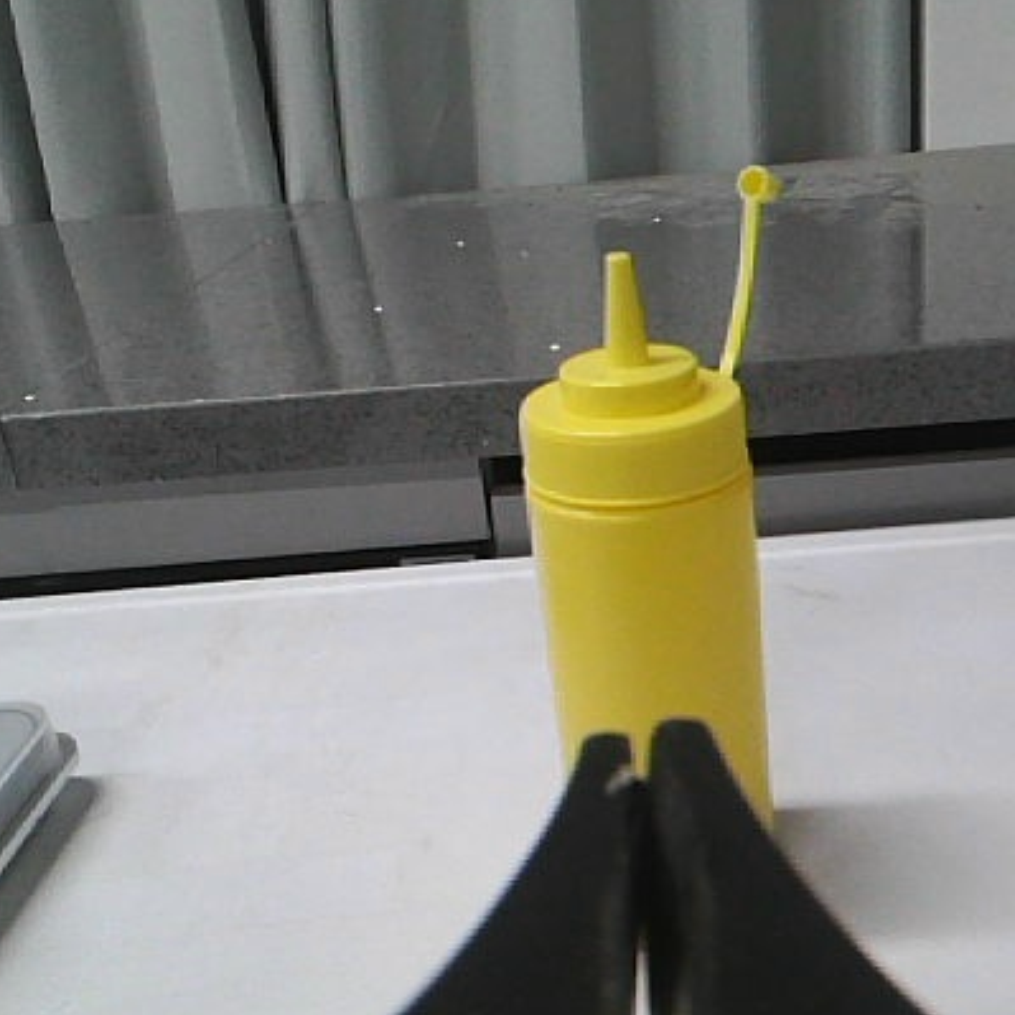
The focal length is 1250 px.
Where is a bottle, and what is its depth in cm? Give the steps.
Location: (637, 433)
Opposite edges: (529, 492), (752, 495)
Apparent size = √((752 − 529)² + (495 − 492)²) = 223 px
Physical size ≈ 5.9 cm
Depth = focal length × physical size ÷ apparent size = 1250 × 5.9 ÷ 223 = 33.1 cm
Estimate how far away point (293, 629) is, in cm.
58.7
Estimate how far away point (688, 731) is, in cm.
11.3
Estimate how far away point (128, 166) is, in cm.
120.7
